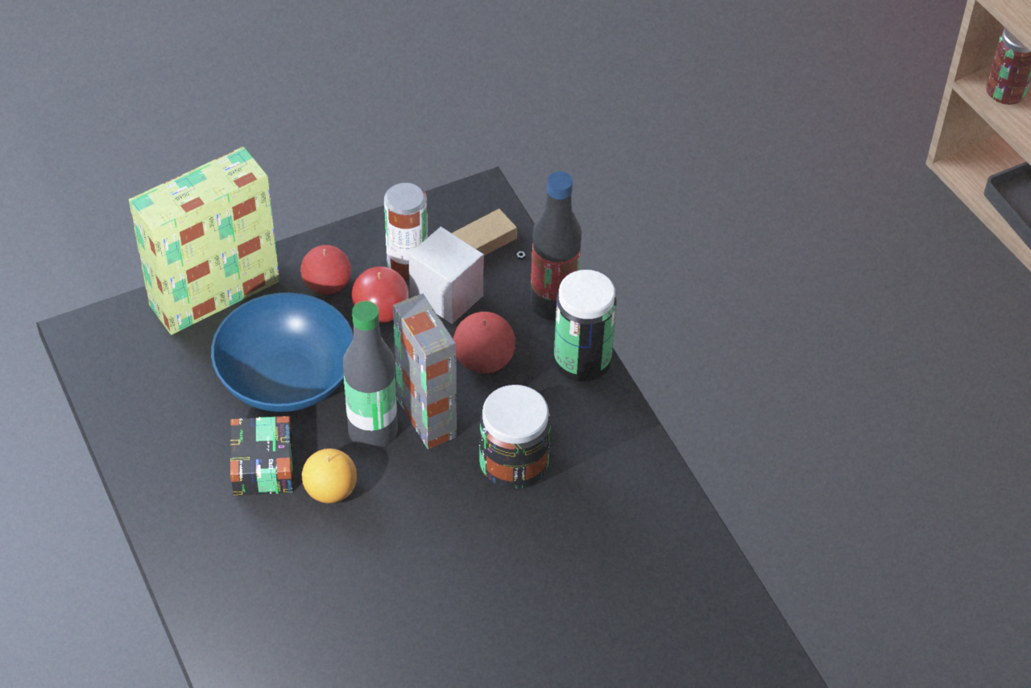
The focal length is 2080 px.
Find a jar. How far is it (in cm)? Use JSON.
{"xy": [585, 325], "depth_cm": 248.8}
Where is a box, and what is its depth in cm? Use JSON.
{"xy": [488, 232], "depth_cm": 270.1}
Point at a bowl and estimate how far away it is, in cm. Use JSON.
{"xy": [282, 351], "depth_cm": 259.9}
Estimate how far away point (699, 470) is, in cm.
347.2
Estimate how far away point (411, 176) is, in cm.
386.6
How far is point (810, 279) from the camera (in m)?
3.73
